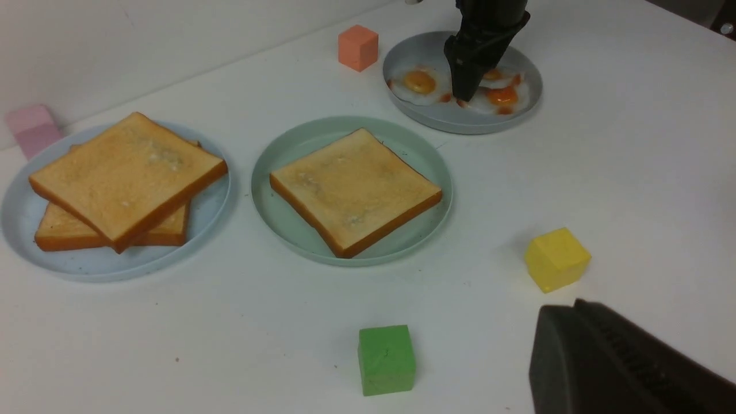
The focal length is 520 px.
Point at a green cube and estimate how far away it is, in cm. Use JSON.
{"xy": [386, 359], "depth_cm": 34.1}
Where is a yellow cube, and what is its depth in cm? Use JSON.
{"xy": [556, 259], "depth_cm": 41.0}
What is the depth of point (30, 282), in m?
0.404
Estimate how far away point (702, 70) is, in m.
0.676
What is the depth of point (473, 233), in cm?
46.6
